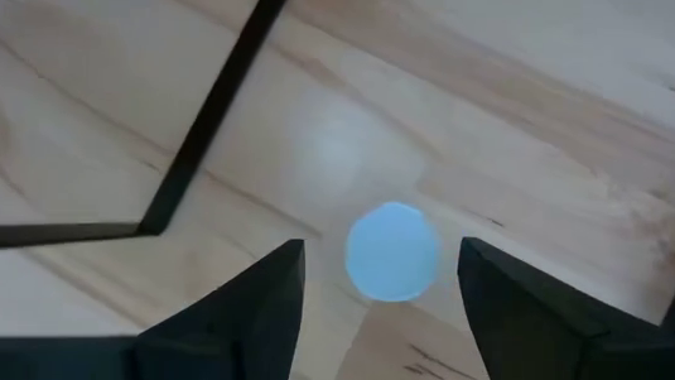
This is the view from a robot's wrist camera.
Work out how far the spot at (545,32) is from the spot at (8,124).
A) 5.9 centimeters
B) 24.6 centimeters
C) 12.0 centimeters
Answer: B
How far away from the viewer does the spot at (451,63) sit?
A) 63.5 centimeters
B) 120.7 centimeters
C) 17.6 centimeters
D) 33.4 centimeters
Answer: C
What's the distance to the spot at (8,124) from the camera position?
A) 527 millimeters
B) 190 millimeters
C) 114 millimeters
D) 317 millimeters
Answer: B
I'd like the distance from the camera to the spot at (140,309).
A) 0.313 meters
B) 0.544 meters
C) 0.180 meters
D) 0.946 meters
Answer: C
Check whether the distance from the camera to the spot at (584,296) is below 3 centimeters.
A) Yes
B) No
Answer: B
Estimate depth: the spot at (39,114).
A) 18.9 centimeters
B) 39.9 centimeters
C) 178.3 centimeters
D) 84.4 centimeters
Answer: A
